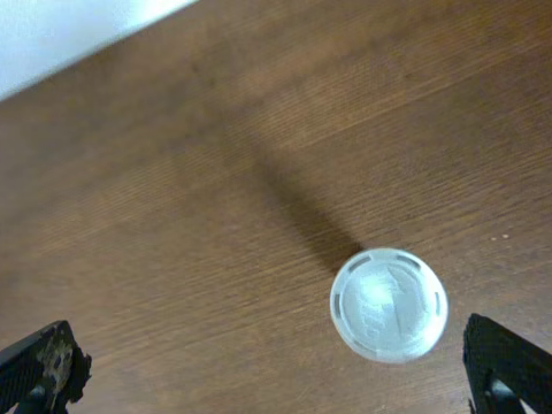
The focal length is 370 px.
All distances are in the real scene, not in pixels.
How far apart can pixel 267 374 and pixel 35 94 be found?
11.83 inches

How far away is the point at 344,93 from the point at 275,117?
5.2 centimetres

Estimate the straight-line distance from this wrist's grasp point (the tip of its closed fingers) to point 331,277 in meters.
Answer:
0.166

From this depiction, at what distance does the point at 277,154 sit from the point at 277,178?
0.058 ft

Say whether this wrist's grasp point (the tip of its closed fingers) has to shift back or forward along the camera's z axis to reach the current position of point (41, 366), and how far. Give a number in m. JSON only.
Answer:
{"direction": "back", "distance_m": 0.023}

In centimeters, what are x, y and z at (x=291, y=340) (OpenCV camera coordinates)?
(1.0, 9.1, 25.4)

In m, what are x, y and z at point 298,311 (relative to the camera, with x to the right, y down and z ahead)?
(0.015, 0.071, 0.255)

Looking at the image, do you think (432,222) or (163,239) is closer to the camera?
(432,222)

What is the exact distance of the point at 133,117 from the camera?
0.965 feet

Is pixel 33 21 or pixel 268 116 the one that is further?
pixel 33 21

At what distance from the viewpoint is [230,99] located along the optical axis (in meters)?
0.282

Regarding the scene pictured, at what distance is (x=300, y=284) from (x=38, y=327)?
21.4cm

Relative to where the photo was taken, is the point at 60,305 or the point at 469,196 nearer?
the point at 469,196

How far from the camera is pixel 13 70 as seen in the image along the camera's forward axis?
309 mm

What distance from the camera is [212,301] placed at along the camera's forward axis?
266 mm

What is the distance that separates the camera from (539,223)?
238 millimetres

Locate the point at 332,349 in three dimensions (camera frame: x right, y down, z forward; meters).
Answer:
(0.037, 0.094, 0.249)

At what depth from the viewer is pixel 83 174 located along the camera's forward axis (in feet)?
0.970

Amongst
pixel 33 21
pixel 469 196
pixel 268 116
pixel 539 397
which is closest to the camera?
pixel 539 397

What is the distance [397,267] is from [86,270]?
253 mm

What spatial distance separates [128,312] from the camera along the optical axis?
276mm

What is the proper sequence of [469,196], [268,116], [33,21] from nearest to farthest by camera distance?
[469,196] < [268,116] < [33,21]

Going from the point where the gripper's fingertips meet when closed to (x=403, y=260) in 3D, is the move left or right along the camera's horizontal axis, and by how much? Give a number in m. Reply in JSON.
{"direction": "right", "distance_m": 0.045}

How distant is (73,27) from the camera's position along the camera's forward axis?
0.978 feet

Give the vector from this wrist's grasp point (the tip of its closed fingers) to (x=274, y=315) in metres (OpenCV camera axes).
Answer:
(0.004, 0.040, 0.163)

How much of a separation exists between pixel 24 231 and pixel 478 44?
0.372 m

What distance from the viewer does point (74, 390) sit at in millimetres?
84
